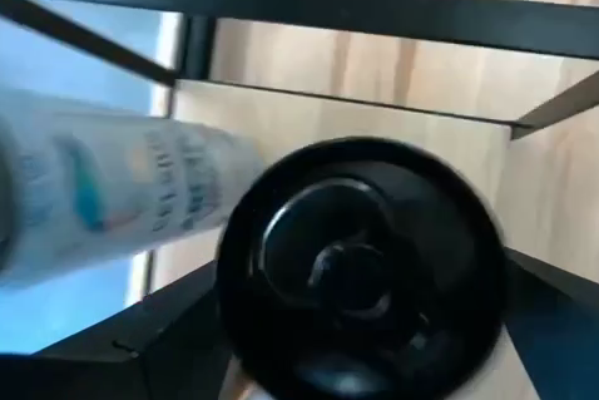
Left of the end effector or right of it, where's the tall can?

Left.

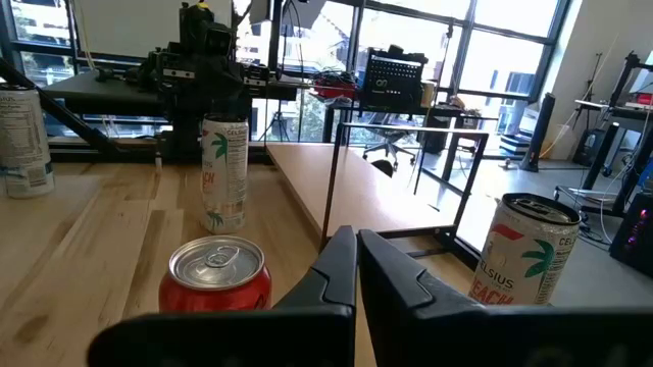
Left of the end effector or right of it, where's the red can at column 216, row 279?

Left.

